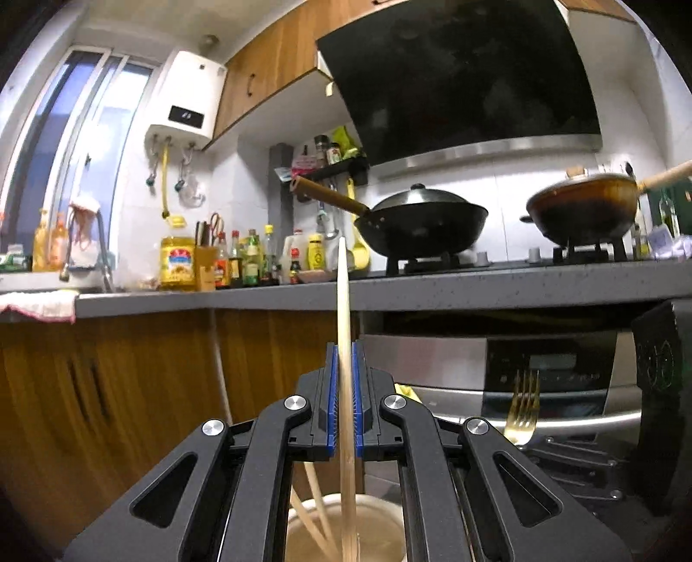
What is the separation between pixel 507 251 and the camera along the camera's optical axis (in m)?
0.76

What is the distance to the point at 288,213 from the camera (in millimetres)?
1258

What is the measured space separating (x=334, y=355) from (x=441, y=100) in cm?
92.4

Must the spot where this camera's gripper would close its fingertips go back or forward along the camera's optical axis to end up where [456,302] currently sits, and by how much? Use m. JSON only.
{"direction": "forward", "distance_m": 0.176}

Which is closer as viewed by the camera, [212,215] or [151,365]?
[151,365]

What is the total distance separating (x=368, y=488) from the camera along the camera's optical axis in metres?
0.42

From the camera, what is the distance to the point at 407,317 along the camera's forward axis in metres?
0.48

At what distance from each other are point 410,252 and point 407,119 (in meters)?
0.52

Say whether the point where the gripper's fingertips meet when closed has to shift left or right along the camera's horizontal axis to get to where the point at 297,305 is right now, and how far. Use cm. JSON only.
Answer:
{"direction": "left", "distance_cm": 8.4}

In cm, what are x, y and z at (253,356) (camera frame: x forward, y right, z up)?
(59.1, -22.2, -16.9)

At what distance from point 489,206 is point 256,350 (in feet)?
2.73

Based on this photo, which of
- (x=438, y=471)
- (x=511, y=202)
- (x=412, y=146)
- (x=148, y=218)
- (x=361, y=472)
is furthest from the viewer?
(x=148, y=218)

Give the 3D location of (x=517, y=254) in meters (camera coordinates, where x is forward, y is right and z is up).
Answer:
(0.737, 0.557, 0.101)

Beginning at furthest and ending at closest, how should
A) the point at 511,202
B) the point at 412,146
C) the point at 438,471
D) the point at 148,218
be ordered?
1. the point at 148,218
2. the point at 412,146
3. the point at 511,202
4. the point at 438,471

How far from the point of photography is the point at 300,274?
3.429 feet

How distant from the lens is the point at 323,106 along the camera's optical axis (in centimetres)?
92.2

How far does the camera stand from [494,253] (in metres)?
0.78

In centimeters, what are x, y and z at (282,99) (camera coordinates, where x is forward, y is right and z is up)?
(85.3, -25.5, 74.5)

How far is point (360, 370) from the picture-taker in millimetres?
98

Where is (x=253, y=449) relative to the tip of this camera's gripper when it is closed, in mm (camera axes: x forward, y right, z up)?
(-72, -25, -9)

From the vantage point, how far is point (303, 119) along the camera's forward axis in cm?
101.3

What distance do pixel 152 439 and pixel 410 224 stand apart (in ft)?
2.79

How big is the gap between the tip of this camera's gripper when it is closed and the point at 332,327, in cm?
32.5

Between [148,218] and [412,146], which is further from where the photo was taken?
[148,218]

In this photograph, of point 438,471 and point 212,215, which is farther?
point 212,215

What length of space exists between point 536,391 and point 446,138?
864 millimetres

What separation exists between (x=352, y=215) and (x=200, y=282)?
0.70m
